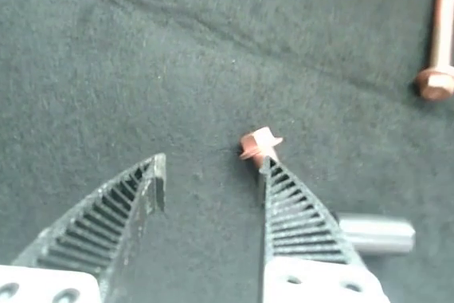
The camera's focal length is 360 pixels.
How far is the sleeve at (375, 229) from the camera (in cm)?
15.7
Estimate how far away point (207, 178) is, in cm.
16.8
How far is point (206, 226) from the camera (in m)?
0.161
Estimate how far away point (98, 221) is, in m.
0.093
